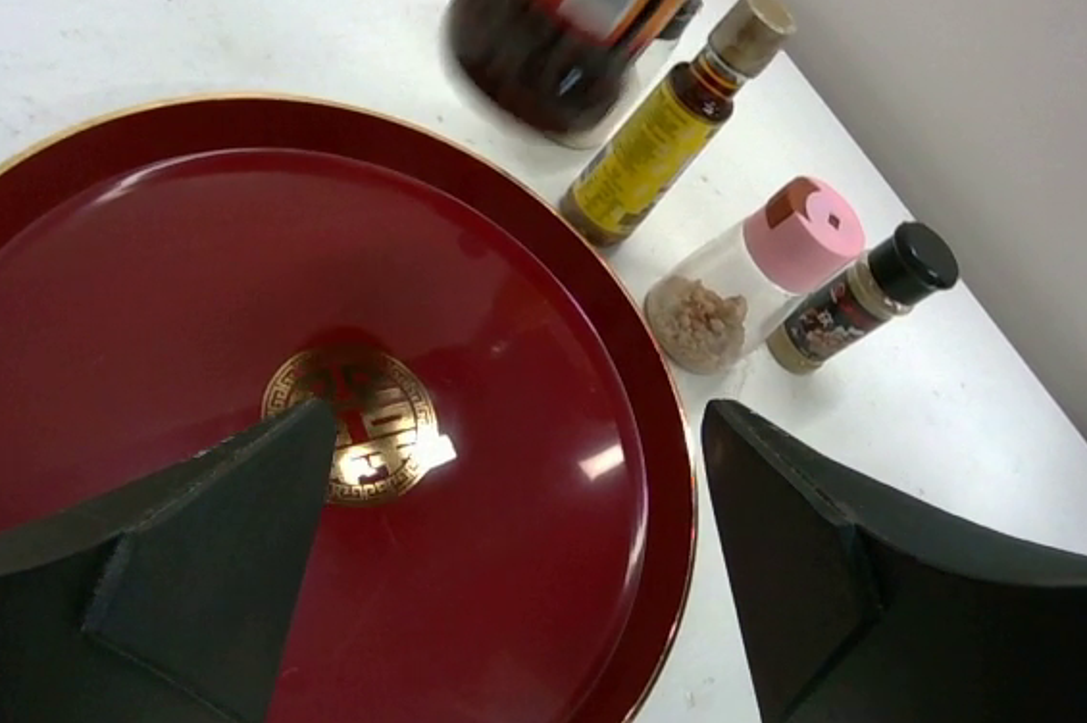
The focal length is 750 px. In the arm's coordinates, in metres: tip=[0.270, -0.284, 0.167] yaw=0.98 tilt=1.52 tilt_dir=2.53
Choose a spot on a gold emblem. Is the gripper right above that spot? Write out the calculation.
Gold emblem: pixel (391, 443)
Spot straight below the gripper: (321, 612)
Offset right in the image ≈ 0.016 m
Offset up in the image ≈ 0.068 m
Image right, in the arm's axes = (cos(yaw), sin(yaw)) = (cos(0.98), sin(0.98)) = (0.557, 0.830)
Image up, in the arm's axes = (-sin(yaw), cos(yaw)) = (-0.830, 0.557)
Move = offset right × image right + offset up × image up = 0.016 × (0.557, 0.830) + 0.068 × (-0.830, 0.557) = (-0.048, 0.051) m
Goal = tip + move = (0.270, -0.284) + (-0.048, 0.051) = (0.222, -0.233) m
Distance to move = √((-0.048)² + 0.051²) = 0.070 m
Lined up (within 0.02 m)? 0.070 ≥ 0.02, so no
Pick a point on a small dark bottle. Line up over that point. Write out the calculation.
Small dark bottle: pixel (909, 266)
Spot straight below the gripper: (321, 612)
Offset right in the image ≈ 0.240 m
Offset up in the image ≈ 0.177 m
Image right, in the arm's axes = (cos(yaw), sin(yaw)) = (cos(0.98), sin(0.98)) = (0.557, 0.830)
Image up, in the arm's axes = (-sin(yaw), cos(yaw)) = (-0.830, 0.557)
Move = offset right × image right + offset up × image up = 0.240 × (0.557, 0.830) + 0.177 × (-0.830, 0.557) = (-0.013, 0.298) m
Goal = tip + move = (0.270, -0.284) + (-0.013, 0.298) = (0.257, 0.014) m
Distance to move = √((-0.013)² + 0.298²) = 0.298 m
Lined up before moving (within 0.02 m)? 0.298 ≥ 0.02, so no
